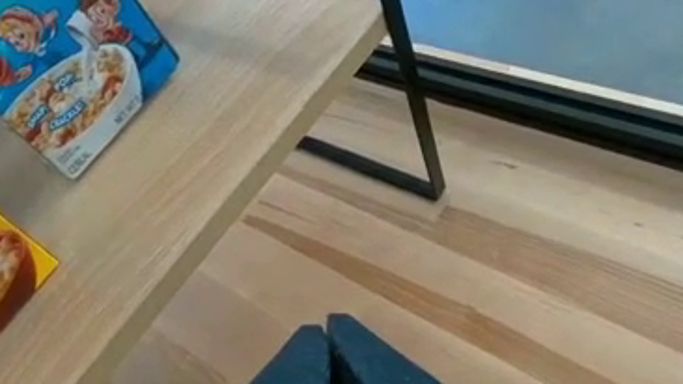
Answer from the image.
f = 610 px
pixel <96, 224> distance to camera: 24 cm.
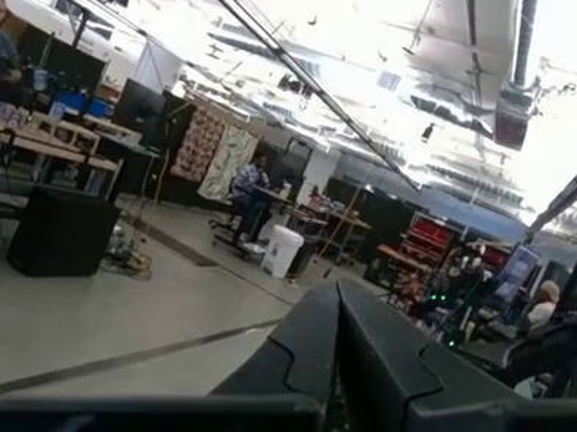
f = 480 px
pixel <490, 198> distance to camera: 532 cm.
